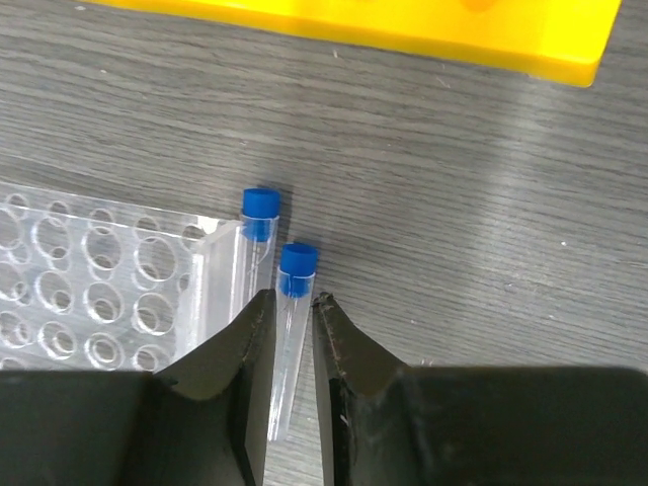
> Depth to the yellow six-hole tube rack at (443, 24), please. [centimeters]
12
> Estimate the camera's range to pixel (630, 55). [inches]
5
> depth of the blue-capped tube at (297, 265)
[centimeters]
15
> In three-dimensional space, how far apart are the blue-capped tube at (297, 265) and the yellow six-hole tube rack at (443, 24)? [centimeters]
8
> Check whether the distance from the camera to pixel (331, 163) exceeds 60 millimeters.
Yes.
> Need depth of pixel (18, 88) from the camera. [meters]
0.16
